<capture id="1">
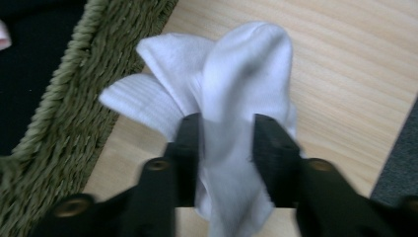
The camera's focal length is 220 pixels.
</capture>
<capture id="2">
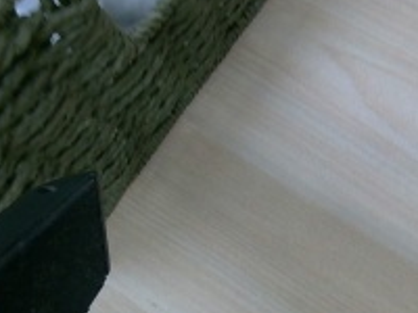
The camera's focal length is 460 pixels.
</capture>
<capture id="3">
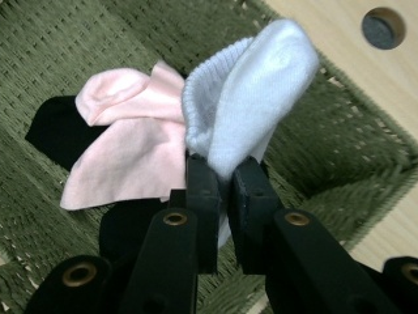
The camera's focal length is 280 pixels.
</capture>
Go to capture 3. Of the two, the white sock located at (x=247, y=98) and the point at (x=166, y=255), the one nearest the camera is the point at (x=166, y=255).
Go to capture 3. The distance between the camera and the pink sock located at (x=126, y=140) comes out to 0.25 metres.
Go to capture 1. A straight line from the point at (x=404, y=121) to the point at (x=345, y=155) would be 0.05 metres long.
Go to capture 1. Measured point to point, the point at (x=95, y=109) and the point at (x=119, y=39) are 0.04 metres apart.
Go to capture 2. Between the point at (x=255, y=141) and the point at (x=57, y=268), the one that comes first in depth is the point at (x=57, y=268).
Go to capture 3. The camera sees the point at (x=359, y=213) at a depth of 0.19 metres.
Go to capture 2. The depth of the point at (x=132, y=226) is 0.22 metres.
